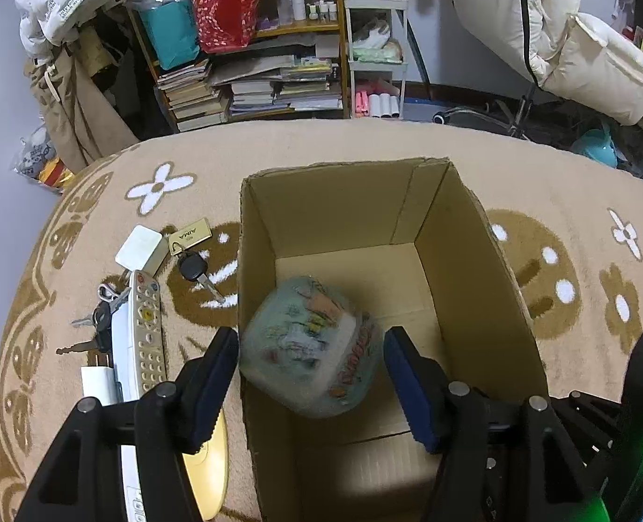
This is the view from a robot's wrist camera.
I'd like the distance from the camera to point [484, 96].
109 cm
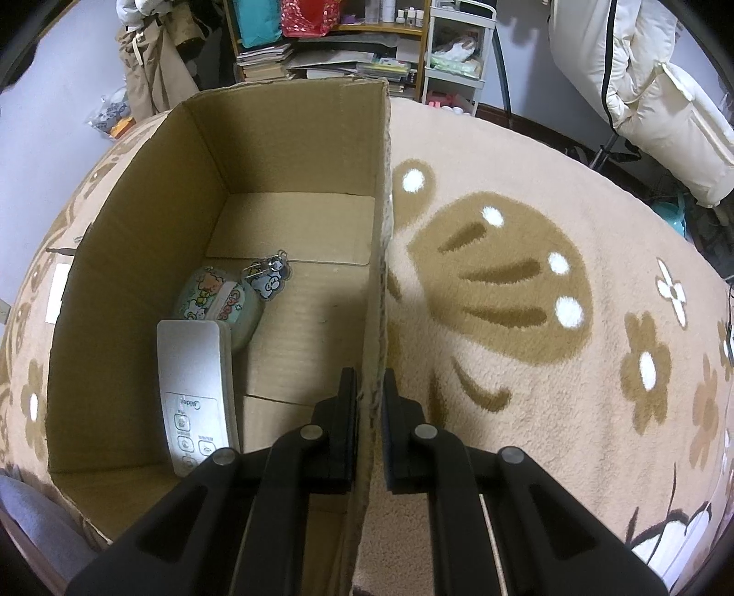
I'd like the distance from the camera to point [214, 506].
5 cm
